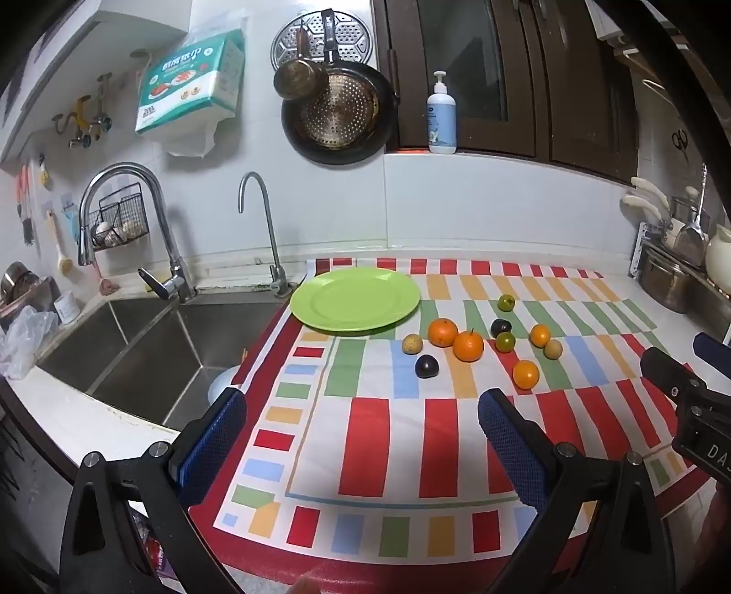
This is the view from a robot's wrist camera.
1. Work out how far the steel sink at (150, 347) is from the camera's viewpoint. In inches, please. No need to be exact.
In camera coordinates, the steel sink at (150, 347) has a depth of 20 in.
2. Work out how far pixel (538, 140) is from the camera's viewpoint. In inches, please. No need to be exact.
In camera coordinates, pixel (538, 140) has a depth of 19 in.
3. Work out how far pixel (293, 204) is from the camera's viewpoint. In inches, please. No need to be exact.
In camera coordinates, pixel (293, 204) has a depth of 22 in.
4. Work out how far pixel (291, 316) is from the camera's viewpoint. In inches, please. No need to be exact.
In camera coordinates, pixel (291, 316) has a depth of 18 in.
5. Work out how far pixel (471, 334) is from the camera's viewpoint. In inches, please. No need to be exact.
In camera coordinates, pixel (471, 334) has a depth of 13 in.
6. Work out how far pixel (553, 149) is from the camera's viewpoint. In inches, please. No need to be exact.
In camera coordinates, pixel (553, 149) has a depth of 19 in.
